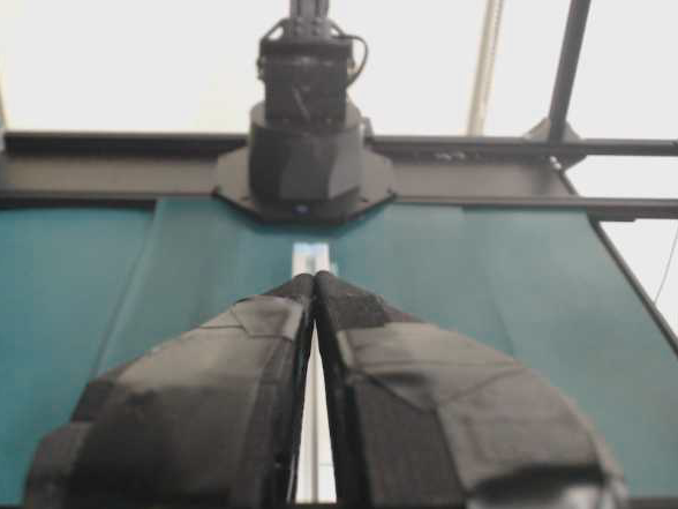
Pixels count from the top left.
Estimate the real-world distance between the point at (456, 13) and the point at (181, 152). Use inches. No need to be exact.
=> Around 36 inches.
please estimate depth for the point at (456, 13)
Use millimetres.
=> Around 1530 millimetres.
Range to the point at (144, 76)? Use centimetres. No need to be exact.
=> Around 155 centimetres.
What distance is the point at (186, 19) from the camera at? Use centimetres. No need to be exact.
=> Around 149 centimetres.
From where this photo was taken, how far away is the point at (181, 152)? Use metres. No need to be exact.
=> Around 0.81 metres.
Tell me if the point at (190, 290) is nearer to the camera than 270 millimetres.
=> No.
